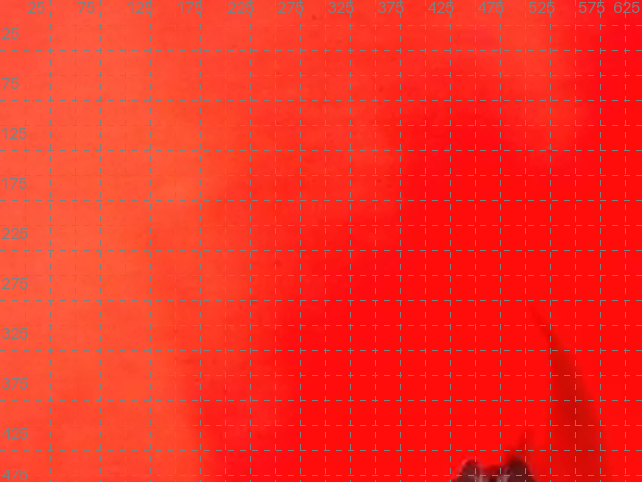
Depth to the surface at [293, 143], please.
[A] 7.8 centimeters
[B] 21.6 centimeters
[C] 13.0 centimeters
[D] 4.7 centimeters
B
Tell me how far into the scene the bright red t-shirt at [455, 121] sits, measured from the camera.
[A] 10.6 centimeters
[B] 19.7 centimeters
B
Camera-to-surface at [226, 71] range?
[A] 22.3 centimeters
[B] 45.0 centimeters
A
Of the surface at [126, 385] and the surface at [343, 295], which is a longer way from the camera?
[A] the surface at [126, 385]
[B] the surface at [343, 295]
A
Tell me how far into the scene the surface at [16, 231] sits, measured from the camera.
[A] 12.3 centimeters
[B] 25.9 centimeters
B
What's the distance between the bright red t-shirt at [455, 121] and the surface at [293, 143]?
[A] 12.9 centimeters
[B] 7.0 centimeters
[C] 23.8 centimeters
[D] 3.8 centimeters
D
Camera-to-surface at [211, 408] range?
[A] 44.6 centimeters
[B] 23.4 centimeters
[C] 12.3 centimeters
B
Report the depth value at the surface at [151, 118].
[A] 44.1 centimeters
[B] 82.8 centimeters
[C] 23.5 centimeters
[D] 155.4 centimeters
C
